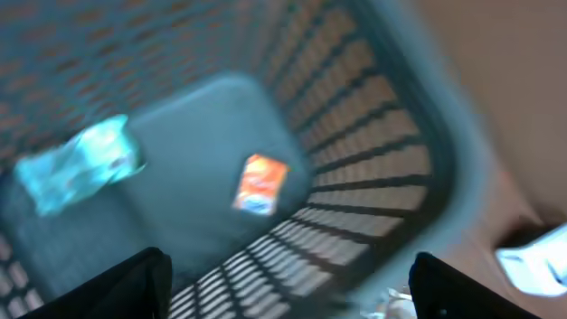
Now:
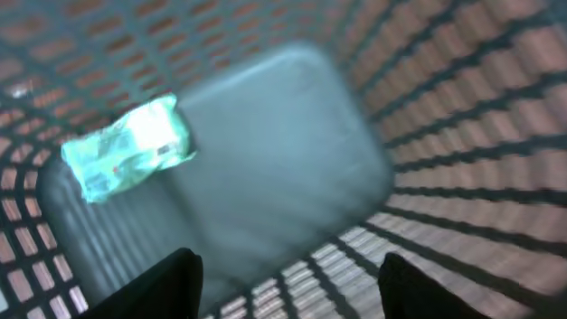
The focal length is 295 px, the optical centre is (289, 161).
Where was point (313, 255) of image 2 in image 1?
[250, 247]
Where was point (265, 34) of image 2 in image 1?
[202, 66]
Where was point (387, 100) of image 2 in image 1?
[302, 119]
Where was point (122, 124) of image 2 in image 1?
[76, 142]
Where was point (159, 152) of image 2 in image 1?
[112, 165]
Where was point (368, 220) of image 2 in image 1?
[294, 214]
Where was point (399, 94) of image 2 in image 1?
[309, 114]
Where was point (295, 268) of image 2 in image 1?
[235, 259]
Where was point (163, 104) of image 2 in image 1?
[114, 124]
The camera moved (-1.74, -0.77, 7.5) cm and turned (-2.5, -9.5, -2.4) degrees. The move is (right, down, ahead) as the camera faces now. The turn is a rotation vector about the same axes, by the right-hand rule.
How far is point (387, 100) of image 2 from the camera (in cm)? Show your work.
Match in image 1: (302, 119)
Lens distortion: small
With the camera's turn undone = (302, 119) rotated by (2.5, 9.5, 2.4) degrees = (354, 106)
Parallax in x = 354 − 387 = -33 px
Pixels from centre = 354 − 289 = 65 px
Depth = (focal length × move right − pixels from centre × move ahead) ÷ parallax = (295 × (-1.74) − 65 × 7.5) ÷ (-33) = (-513.3 − 487.5) ÷ (-33) = -1000.8 ÷ (-33) = 30.3 cm
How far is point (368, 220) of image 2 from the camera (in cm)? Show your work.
Match in image 1: (294, 214)
Lens distortion: small
With the camera's turn undone = (294, 214) rotated by (2.5, 9.5, 2.4) degrees = (341, 203)
Parallax in x = 341 − 368 = -27 px
Pixels from centre = 341 − 289 = 52 px
Depth = (focal length × move right − pixels from centre × move ahead) ÷ parallax = (295 × (-1.74) − 52 × 7.5) ÷ (-27) = (-513.3 − 390) ÷ (-27) = -903.3 ÷ (-27) = 33.5 cm
